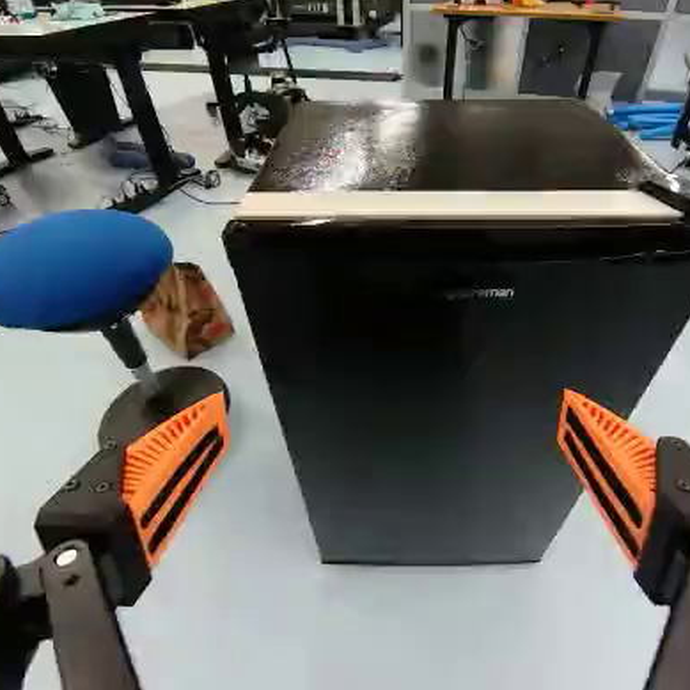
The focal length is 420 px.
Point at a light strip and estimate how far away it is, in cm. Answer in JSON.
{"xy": [463, 203], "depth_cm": 41.6}
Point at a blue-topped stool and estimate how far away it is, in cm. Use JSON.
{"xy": [70, 266], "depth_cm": 68.4}
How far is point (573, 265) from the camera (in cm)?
39.0
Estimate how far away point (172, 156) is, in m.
2.078
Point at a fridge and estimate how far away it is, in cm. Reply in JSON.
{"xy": [446, 385], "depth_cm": 50.2}
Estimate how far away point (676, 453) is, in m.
0.126
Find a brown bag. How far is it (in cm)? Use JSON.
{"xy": [188, 314], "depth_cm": 123.5}
